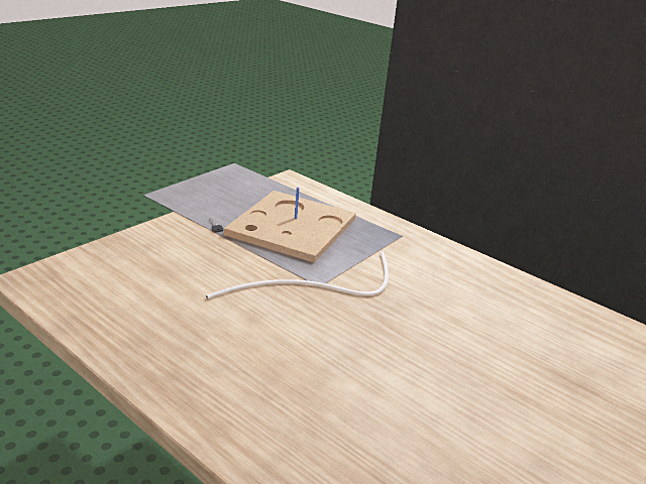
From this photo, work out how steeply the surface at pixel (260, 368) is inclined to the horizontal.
0 deg

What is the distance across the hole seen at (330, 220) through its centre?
4 cm

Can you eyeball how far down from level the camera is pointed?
29 deg

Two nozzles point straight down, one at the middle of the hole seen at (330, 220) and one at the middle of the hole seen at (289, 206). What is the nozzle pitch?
9 cm

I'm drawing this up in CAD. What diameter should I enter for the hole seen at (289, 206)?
5 cm

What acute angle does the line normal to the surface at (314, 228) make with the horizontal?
90 deg

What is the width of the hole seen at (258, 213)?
3 cm

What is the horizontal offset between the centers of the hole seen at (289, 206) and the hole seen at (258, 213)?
6 cm

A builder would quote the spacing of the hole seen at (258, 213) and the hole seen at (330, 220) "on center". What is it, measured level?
13 cm

